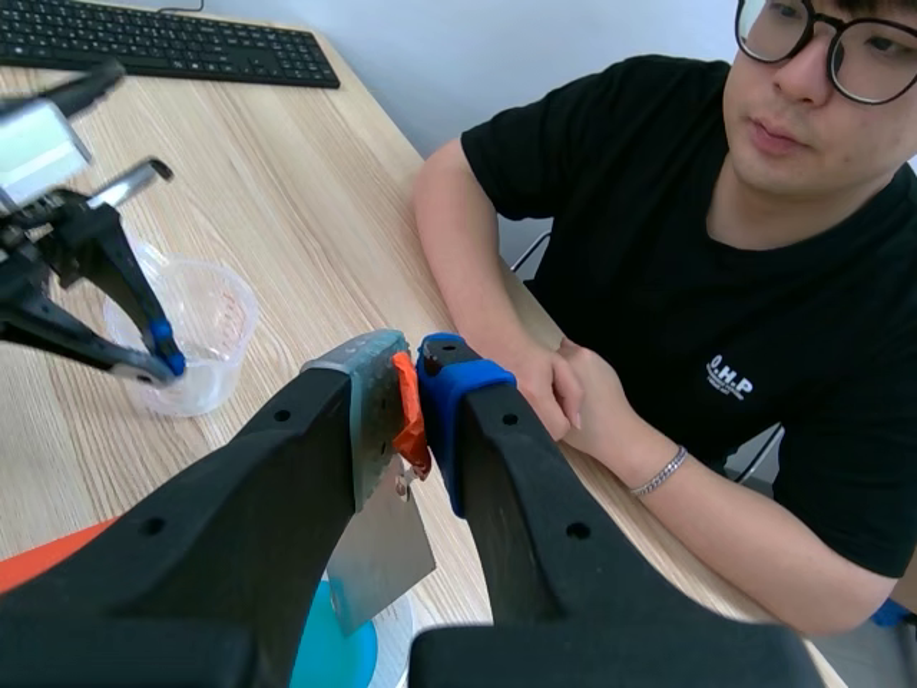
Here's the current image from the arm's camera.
**Ranked by vertical place in the image, with rank 1 nearest the top edge, which of the blue liquid or the cup has the higher-numbered rank?**
the blue liquid

**Picture a shutter sliding up over the image from the bottom. Which gets covered first: the cup or the blue liquid?**
the blue liquid

**To push the cup away from the forearm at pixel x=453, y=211, should I put my hand on the left or right side of the cup, as seen from the camera?**
right

**Would the black keyboard at pixel x=46, y=35 be cut away before the middle if you cropped the photo bit by bit from its left side?**
yes

**Stretching a string straight from the camera to each, which of the blue liquid or the forearm needs less string?**
the blue liquid

**A robot must accept the correct claim about distance to the camera. Which does it accept: the forearm is nearer or the blue liquid is nearer?**
the blue liquid is nearer

